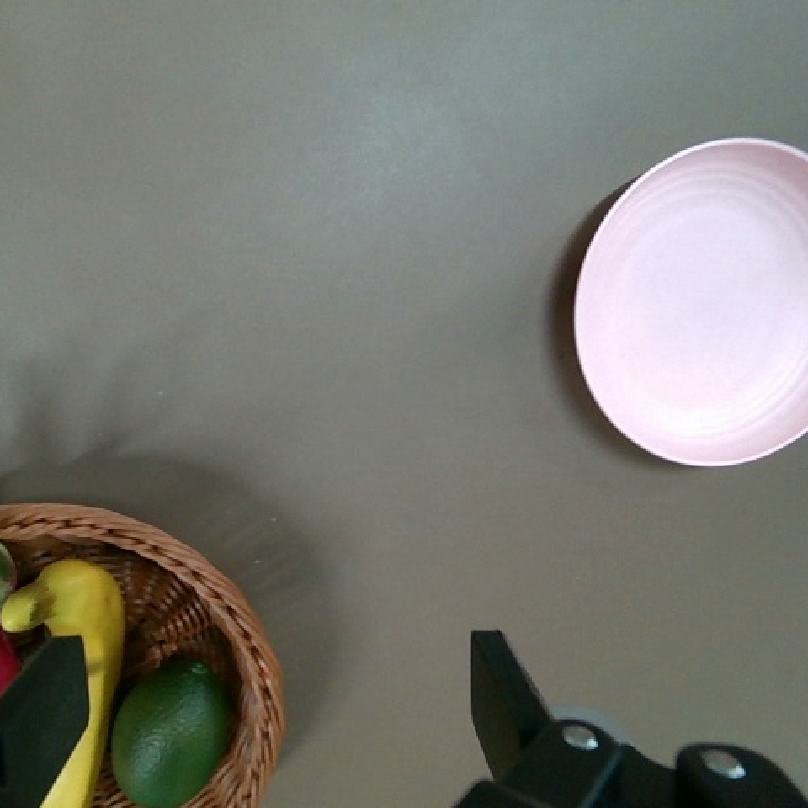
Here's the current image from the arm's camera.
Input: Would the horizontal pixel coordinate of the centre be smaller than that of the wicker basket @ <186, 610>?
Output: no
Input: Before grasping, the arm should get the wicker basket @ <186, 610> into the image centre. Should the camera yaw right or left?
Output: left
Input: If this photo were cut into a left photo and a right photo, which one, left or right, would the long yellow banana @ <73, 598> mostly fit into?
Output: left
